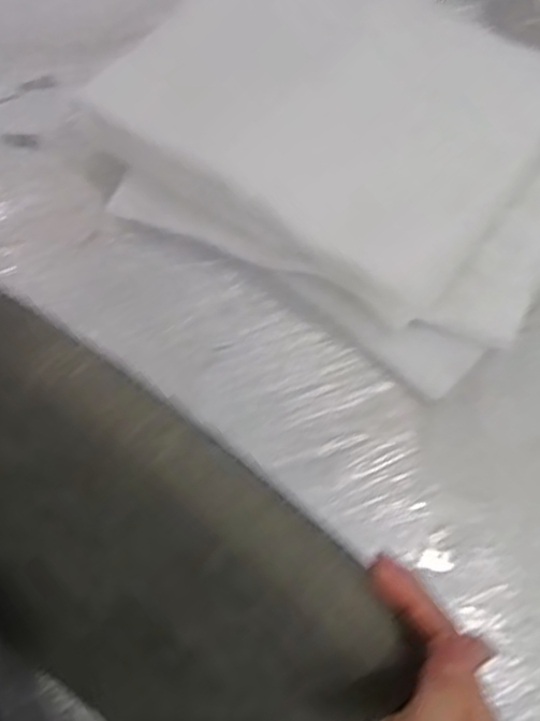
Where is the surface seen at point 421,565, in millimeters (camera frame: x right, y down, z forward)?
(163, 222, 892)

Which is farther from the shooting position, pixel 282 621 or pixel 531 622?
pixel 531 622

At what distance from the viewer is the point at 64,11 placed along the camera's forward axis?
3.751ft

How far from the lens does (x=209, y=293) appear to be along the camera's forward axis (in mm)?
983

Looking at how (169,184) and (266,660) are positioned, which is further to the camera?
(169,184)

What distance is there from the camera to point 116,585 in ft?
1.92

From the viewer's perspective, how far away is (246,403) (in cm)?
93.4

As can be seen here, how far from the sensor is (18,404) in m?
0.49

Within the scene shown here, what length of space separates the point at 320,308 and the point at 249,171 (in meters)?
0.21

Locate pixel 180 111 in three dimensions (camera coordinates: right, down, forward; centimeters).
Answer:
(-12.2, -34.3, 104.6)

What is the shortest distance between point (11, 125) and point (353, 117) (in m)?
0.48

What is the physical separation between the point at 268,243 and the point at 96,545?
1.784 feet

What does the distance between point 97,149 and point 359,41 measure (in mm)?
423

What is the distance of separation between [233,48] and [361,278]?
376mm

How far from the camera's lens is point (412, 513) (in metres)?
0.91

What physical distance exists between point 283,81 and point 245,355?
1.331 ft

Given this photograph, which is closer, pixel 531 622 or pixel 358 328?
pixel 531 622

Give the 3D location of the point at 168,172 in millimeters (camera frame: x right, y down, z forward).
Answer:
(-135, -250, 1015)

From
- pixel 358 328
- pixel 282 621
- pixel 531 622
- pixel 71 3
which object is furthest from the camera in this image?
pixel 71 3

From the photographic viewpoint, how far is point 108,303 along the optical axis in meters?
0.96

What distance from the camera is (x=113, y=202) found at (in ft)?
3.25

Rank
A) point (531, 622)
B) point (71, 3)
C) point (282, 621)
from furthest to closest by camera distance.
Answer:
point (71, 3) → point (531, 622) → point (282, 621)

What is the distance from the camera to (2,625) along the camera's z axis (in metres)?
0.76
